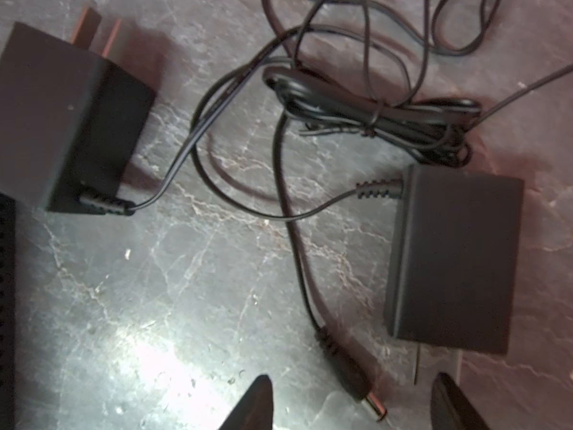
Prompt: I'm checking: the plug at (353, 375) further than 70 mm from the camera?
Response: Yes

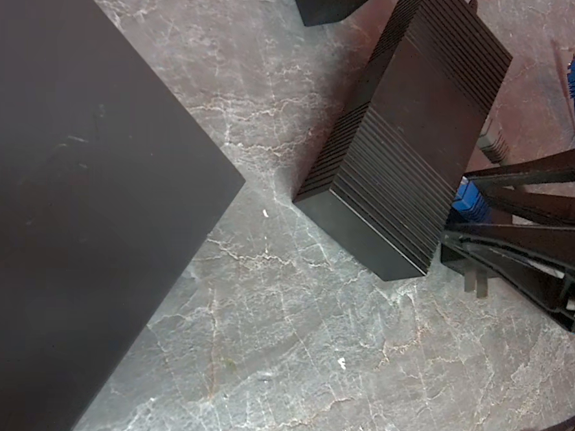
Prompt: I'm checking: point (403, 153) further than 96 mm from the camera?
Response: Yes

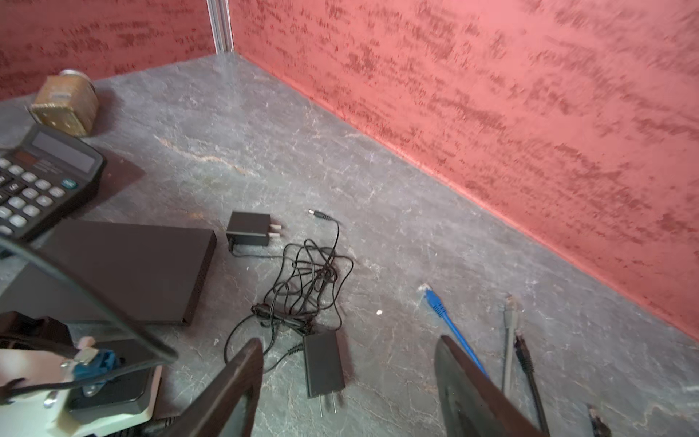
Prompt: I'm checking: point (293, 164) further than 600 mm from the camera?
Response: No

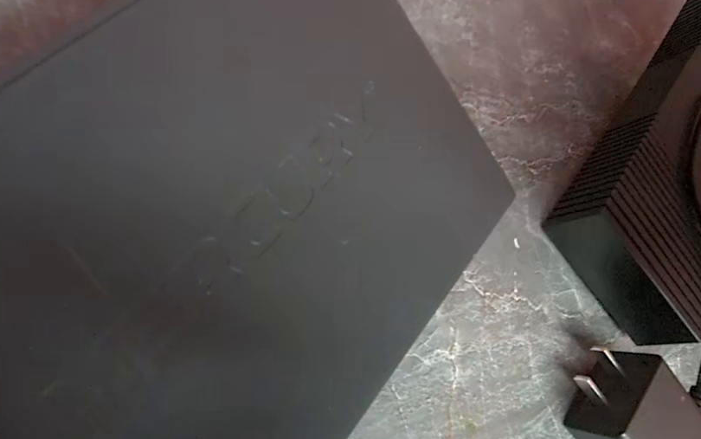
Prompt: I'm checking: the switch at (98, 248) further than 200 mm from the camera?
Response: No

